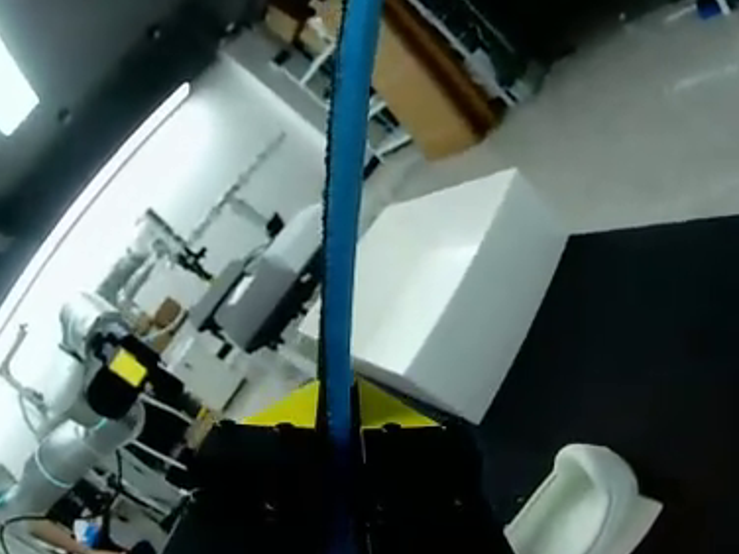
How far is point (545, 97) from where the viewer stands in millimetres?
2705

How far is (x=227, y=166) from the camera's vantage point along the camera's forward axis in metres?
4.551

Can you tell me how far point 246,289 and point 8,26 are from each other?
106.22 inches

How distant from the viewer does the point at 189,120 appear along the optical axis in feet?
14.249

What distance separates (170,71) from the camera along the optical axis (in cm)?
416.1

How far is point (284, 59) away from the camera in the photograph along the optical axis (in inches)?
183.79

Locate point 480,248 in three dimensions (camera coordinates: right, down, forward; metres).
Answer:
(0.129, -0.031, 0.472)

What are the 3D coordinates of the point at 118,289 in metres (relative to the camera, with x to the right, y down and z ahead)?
(-0.955, 0.069, 1.392)

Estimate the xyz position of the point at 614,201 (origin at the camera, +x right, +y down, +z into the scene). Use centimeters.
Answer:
(107.8, -30.1, 157.8)

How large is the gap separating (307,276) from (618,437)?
140.9 centimetres

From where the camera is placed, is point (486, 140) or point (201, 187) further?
point (201, 187)

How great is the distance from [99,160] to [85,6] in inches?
76.17

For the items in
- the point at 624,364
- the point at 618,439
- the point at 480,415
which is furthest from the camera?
the point at 480,415

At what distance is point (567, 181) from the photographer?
1.947 metres

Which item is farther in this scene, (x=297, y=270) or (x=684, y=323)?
(x=297, y=270)

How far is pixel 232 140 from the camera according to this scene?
4.568 meters

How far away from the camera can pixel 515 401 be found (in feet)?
1.521

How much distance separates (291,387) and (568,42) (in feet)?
12.006

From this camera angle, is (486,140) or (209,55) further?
(209,55)

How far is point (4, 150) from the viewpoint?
2.800 meters

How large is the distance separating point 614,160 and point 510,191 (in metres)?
1.651

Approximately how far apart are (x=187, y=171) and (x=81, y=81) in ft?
5.490

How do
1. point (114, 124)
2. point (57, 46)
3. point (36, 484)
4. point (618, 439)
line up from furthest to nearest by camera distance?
point (114, 124), point (57, 46), point (36, 484), point (618, 439)
